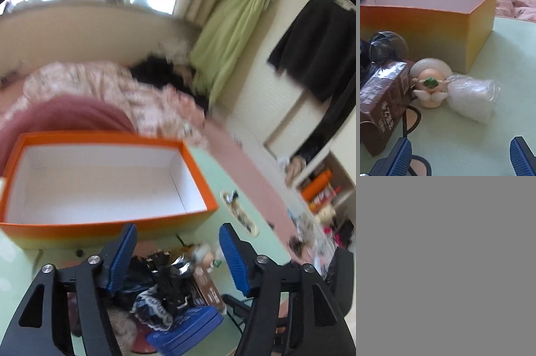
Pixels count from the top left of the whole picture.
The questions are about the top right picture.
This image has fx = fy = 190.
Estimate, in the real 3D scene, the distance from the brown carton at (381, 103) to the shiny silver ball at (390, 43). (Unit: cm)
6.4
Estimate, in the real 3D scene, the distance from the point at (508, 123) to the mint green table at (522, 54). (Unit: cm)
11.3
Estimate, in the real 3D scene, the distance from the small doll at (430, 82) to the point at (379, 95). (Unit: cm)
4.2
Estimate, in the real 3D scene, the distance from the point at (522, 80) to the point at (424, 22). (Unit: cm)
11.6
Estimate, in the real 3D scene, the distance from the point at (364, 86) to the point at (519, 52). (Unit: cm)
19.0
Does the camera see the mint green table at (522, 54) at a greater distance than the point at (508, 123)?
yes
